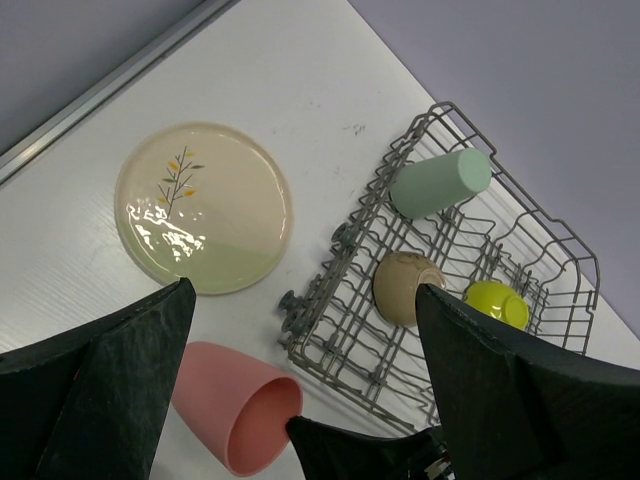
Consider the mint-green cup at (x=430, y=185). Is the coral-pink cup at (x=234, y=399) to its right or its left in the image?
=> Left.
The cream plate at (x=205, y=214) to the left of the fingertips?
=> Yes.
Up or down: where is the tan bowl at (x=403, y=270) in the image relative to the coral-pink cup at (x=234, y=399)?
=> Up.
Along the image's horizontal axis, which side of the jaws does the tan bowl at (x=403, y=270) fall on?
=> Right.
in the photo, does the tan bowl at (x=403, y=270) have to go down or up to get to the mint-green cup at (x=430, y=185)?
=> Up.
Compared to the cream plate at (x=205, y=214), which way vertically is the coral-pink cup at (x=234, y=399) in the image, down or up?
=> Down.
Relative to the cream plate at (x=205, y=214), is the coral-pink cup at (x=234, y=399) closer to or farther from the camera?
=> Closer.
